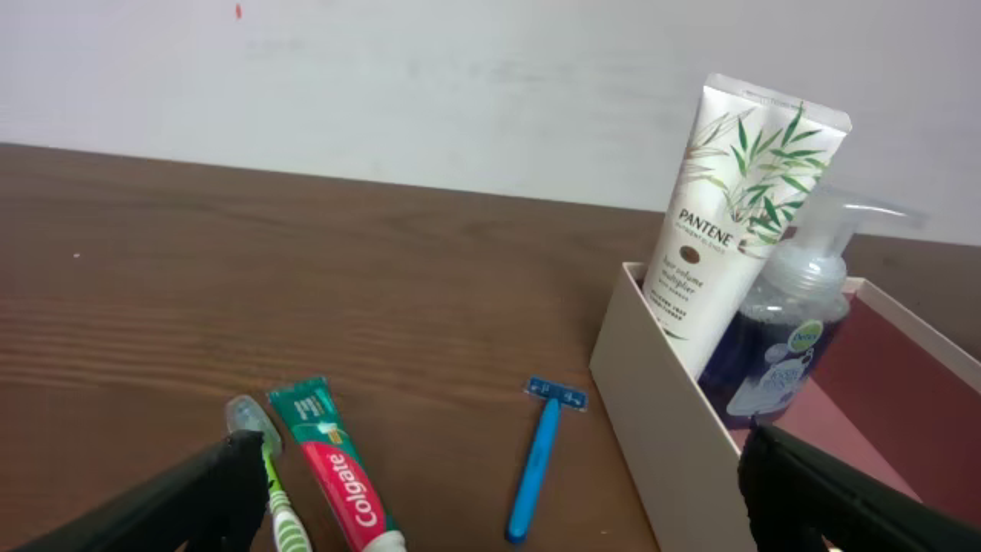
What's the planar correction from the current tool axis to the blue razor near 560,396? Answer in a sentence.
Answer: The gripper should go 4.4 centimetres right and 14.7 centimetres down.
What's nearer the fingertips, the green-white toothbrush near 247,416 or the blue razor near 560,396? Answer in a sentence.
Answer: The green-white toothbrush is closer.
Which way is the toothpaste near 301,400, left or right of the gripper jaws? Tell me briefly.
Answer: From what I can see, left.
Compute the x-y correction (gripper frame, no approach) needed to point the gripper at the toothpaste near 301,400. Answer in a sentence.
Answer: You'd move 11.3 centimetres left and 12.1 centimetres down.
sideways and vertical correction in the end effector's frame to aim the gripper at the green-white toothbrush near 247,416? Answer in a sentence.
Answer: You'd move 13.0 centimetres left and 10.9 centimetres down.
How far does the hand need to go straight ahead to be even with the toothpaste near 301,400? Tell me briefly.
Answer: Approximately 15.8 centimetres.
